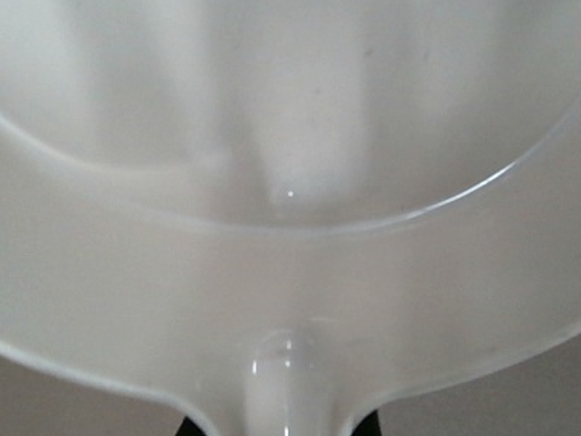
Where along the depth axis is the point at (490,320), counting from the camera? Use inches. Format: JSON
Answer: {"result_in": 5.8}
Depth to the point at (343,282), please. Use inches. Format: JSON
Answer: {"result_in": 6.9}
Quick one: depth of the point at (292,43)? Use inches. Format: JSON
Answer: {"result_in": 6.7}
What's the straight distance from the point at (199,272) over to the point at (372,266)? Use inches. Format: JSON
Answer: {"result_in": 2.1}
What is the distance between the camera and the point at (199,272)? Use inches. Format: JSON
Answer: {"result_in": 7.1}
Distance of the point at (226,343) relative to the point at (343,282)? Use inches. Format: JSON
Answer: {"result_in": 1.5}
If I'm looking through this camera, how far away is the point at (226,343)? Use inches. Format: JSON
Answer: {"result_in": 6.4}
